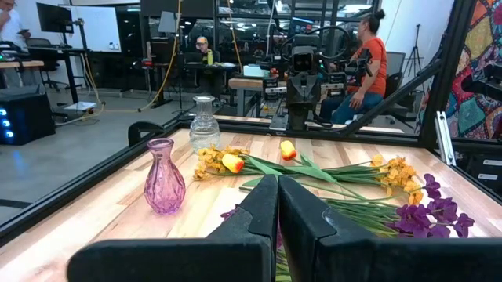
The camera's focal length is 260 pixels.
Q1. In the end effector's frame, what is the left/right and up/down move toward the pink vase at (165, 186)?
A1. Move 13.9 cm left and 13.0 cm down.

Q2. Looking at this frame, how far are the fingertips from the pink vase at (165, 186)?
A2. roughly 29.7 cm

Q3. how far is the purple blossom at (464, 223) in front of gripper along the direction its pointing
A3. 17.9 cm more.

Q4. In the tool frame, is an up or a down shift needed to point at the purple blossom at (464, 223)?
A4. It's down.

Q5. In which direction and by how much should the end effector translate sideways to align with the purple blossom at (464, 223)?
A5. Close to 26.6 cm right.

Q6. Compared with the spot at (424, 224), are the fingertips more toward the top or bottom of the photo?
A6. The fingertips are closer to the top edge than the spot at (424, 224).

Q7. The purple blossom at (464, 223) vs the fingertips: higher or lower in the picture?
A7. The purple blossom at (464, 223) is lower in the picture.

